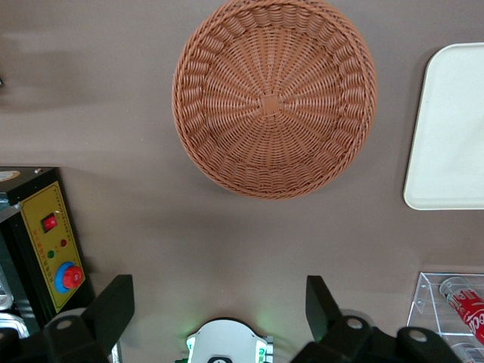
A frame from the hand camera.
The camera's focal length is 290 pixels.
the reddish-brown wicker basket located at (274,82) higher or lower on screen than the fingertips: higher
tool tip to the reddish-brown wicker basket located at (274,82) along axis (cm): 32
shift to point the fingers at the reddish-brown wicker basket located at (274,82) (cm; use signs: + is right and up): 6, 16
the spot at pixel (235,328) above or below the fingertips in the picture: below
